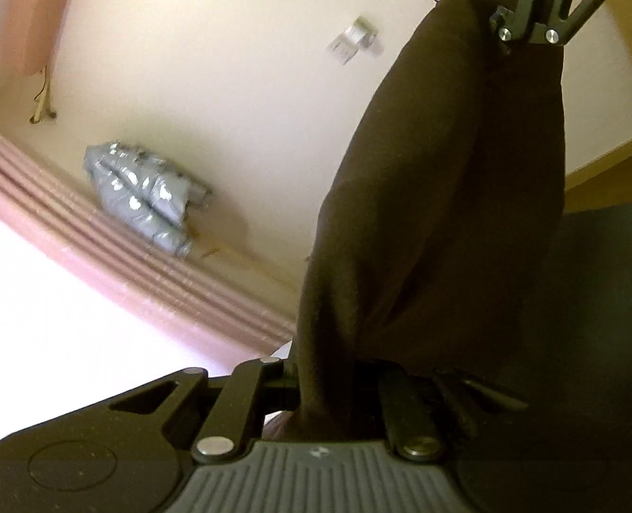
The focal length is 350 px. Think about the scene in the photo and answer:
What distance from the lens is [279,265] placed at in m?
2.208

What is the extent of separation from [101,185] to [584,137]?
7.113ft

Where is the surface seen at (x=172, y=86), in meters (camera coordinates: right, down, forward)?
(-0.640, -0.762, 1.365)

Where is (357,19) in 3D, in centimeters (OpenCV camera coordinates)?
(13.8, -82.0, 102.4)

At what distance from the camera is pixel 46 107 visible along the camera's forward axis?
5.111ft

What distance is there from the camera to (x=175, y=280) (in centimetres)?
171.1

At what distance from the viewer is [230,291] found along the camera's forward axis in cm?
187.5

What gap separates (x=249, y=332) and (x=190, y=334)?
33.3cm

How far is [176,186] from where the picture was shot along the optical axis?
59.86 inches

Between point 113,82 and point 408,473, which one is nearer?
point 408,473

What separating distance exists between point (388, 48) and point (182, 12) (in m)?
0.820

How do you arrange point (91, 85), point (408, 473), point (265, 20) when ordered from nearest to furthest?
point (408, 473), point (265, 20), point (91, 85)

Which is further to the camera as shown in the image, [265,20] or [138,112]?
[138,112]

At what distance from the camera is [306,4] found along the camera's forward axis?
1.013 meters

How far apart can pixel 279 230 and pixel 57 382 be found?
144.1 centimetres

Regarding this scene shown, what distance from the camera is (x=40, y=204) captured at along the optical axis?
1.480 meters

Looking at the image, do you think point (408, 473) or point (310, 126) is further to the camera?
point (310, 126)

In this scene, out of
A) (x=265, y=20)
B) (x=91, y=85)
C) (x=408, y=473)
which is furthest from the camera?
(x=91, y=85)

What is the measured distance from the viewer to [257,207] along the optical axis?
185.8 centimetres

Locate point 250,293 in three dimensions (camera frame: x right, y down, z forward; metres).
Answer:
(-0.377, 0.209, 1.998)

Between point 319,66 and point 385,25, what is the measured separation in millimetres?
300

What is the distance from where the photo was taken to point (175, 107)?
145.3 centimetres

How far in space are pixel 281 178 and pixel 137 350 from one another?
111.4cm
